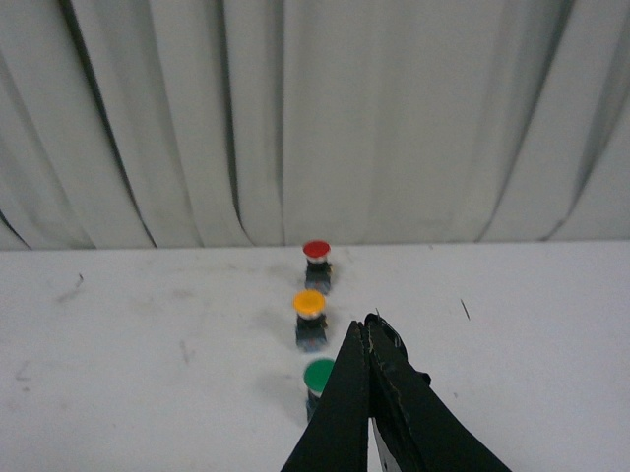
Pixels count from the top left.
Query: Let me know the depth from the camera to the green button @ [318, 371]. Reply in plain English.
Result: The camera sees the green button @ [318, 371] at a depth of 37 centimetres.
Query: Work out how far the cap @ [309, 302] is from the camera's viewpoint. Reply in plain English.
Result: The cap @ [309, 302] is at a depth of 46 centimetres.
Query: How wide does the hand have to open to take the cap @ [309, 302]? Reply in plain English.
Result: The cap @ [309, 302] measures 4 centimetres across.
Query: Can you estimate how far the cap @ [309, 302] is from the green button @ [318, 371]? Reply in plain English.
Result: From the green button @ [318, 371] to the cap @ [309, 302] it is 10 centimetres.
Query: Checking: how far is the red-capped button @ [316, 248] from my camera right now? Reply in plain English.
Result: The depth of the red-capped button @ [316, 248] is 56 centimetres.
